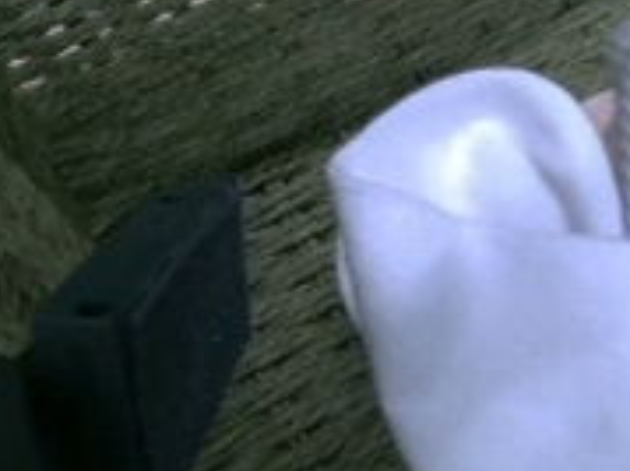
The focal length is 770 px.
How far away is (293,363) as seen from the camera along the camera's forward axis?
20.9 centimetres

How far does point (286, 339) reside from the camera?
210mm

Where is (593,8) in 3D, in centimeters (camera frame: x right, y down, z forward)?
(8.5, -7.0, 22.3)

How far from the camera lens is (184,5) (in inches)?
8.08

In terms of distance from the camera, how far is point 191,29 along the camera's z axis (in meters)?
0.216

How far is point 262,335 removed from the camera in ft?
0.693

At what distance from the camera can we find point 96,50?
203 millimetres

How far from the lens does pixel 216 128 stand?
0.732ft

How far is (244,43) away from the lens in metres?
0.228

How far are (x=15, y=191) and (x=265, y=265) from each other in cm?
6.7

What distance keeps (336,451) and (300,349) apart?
0.028m

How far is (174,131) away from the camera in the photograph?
0.734 ft

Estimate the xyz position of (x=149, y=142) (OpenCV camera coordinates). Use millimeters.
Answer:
(-45, -26, 223)

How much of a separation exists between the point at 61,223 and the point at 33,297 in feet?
0.158

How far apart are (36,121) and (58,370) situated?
0.503 ft

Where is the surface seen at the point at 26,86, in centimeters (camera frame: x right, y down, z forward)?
(-7.0, -3.7, 20.3)
